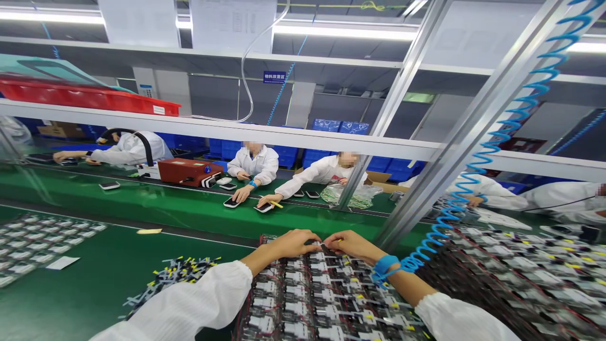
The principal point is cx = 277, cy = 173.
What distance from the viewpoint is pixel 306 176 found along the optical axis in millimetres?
913

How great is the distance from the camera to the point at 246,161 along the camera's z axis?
1.185 meters

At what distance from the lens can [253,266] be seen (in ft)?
0.936

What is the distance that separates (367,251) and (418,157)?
0.293m

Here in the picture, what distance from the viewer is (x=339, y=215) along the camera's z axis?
2.791 feet

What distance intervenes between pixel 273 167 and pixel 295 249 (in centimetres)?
75.9

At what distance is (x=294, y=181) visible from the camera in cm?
85.0

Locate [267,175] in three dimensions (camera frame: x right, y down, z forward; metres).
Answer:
(-0.068, 0.020, 0.983)

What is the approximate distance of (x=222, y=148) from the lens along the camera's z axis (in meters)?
3.851

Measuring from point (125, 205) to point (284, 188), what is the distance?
0.990 metres

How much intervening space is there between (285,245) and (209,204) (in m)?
0.575

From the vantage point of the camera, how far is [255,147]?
1032 millimetres

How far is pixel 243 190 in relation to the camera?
79.4cm

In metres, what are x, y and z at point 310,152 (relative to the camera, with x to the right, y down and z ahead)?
(0.825, -0.670, 3.730)

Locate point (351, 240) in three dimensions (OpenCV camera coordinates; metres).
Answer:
(0.166, 0.200, 0.334)

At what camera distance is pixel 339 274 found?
0.345m
